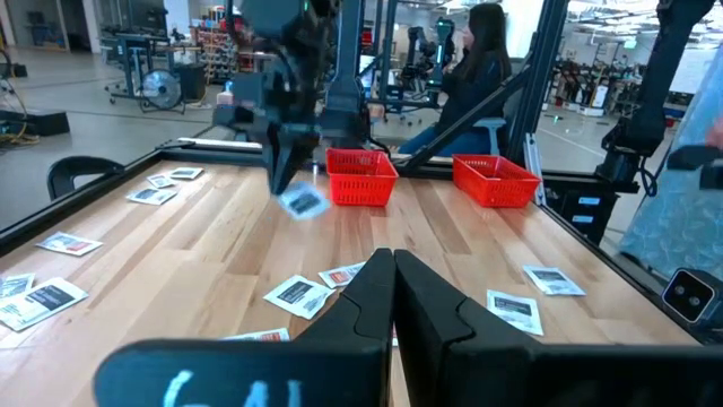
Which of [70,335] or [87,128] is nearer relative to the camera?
[70,335]

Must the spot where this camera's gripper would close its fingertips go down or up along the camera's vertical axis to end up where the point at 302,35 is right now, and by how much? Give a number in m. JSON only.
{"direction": "up", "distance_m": 0.197}

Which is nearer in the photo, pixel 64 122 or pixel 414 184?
pixel 414 184

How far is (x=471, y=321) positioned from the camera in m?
0.064

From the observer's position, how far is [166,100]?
3.944 meters

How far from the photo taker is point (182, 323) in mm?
331

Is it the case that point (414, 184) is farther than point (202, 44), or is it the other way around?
point (202, 44)

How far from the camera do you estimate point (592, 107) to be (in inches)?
136.18

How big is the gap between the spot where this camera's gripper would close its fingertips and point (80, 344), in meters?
0.325

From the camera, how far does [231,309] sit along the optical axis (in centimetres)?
35.5

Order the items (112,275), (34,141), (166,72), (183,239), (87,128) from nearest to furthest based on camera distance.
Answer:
(112,275), (183,239), (34,141), (87,128), (166,72)

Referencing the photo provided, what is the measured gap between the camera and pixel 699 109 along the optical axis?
179.2cm

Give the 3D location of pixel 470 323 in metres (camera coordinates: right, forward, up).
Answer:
(0.019, 0.064, -0.020)

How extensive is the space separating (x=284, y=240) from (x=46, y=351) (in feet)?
0.846

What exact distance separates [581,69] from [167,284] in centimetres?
402.4

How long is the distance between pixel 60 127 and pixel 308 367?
433.7 centimetres

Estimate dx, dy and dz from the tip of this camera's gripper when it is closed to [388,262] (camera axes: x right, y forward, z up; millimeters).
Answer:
(-4, -16, 5)

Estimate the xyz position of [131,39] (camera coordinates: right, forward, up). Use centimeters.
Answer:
(-250.2, 389.8, 181.7)

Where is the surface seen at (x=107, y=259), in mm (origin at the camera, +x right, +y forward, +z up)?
(-294, 416, -59)

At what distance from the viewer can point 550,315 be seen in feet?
1.253

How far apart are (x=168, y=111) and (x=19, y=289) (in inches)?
167.10

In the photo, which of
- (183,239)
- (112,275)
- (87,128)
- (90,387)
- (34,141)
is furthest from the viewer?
(87,128)

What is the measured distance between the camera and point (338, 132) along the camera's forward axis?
2.333 feet

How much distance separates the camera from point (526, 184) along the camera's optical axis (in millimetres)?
641

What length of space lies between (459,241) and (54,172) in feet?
2.092

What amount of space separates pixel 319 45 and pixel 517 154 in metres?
0.508

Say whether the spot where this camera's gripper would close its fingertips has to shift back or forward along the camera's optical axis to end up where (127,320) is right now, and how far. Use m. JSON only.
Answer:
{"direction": "forward", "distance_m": 0.221}
